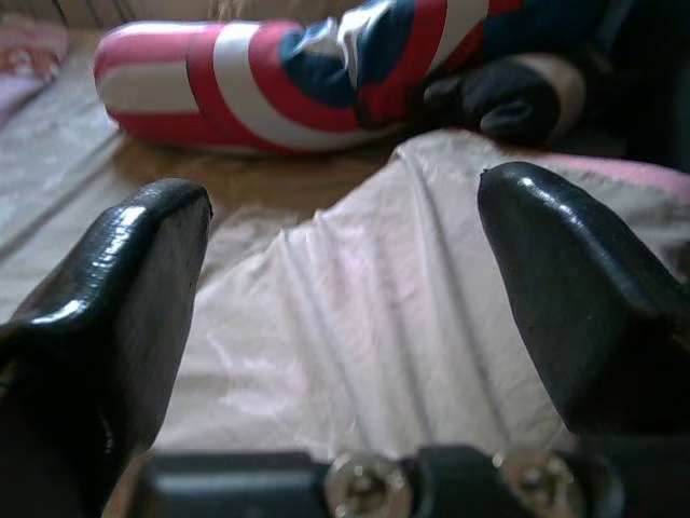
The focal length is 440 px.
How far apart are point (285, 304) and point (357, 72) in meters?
0.418

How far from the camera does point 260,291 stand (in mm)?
403

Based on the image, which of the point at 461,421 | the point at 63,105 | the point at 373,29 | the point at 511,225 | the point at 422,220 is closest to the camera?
the point at 511,225

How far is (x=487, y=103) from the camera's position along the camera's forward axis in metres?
0.579

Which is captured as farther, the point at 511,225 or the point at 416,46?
the point at 416,46

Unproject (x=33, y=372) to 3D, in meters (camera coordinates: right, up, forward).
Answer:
(-0.037, -0.014, 0.052)

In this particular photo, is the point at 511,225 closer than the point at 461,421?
Yes

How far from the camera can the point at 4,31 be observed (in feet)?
3.815

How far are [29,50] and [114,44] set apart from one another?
57.8cm

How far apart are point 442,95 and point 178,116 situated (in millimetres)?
429

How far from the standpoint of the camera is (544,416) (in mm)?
278

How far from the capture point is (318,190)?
0.696 meters

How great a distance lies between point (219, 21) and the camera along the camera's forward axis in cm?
120.5

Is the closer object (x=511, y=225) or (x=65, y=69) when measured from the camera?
(x=511, y=225)

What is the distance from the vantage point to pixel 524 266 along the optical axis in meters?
0.078

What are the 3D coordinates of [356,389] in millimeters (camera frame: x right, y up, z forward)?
(7, -93, 303)

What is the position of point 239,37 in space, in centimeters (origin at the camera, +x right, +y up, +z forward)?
(-16.6, 34.3, 67.5)

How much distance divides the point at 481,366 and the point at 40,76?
1245 mm

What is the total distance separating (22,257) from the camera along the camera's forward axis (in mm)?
620

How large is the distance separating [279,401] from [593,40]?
2.376 feet

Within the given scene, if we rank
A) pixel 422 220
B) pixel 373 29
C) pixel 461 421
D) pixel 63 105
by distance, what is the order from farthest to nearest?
pixel 63 105 → pixel 373 29 → pixel 422 220 → pixel 461 421

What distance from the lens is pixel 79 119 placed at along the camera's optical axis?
3.051ft

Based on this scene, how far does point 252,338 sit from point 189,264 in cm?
28.8
